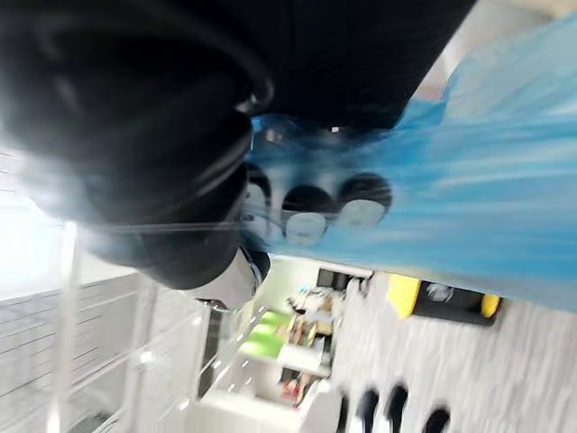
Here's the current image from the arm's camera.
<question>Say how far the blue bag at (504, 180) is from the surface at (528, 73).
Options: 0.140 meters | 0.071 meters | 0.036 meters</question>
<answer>0.036 meters</answer>
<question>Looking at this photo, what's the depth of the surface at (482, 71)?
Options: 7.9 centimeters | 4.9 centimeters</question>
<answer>7.9 centimeters</answer>
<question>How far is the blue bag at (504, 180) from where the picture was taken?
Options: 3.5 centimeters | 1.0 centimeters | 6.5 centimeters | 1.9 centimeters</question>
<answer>6.5 centimeters</answer>
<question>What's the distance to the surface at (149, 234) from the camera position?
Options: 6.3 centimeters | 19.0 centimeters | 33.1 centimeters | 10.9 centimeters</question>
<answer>6.3 centimeters</answer>
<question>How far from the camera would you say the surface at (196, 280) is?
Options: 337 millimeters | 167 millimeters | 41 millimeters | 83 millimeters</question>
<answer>83 millimeters</answer>
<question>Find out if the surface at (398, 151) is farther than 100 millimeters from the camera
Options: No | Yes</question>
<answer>No</answer>
